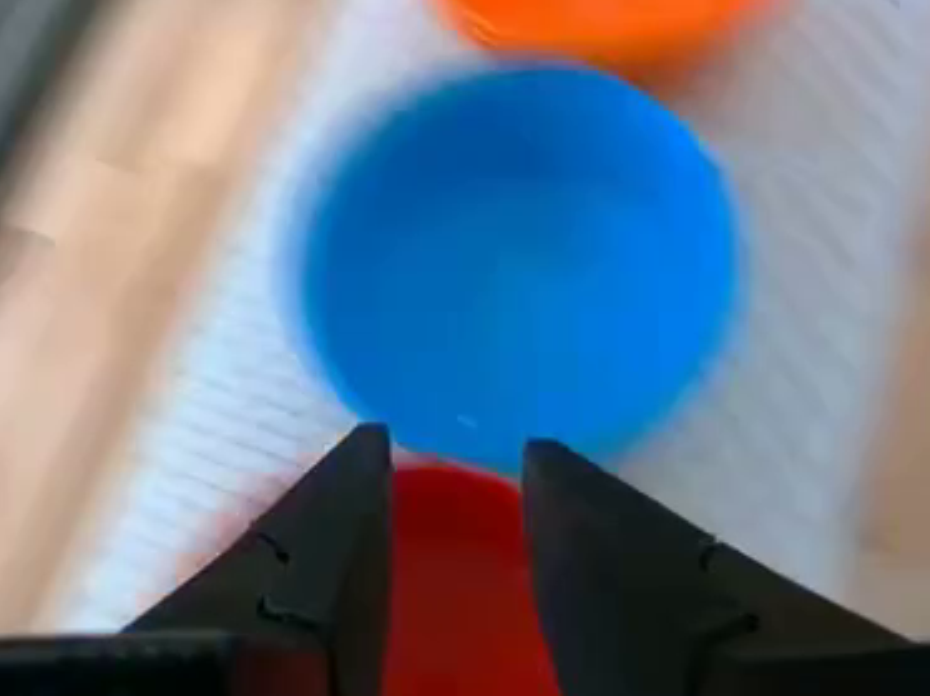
Input: Can you tell me which way the gripper should slide sideways to avoid the blue bowl at pixel 521,267?
Output: Left
Input: To bring the blue bowl at pixel 521,267 over to the red bowl at pixel 451,621, does the robot need to move it down or up in the image?
Output: Down
Input: If the white perforated board at pixel 843,197 were picked up and set down at the red bowl at pixel 451,621, which way would it have moved across the image: left or right?
Output: Left
Input: With a forward move of 30 cm, do the fingertips end up beyond where they'd be level with the blue bowl at pixel 521,267? Answer yes or no.
Output: Yes
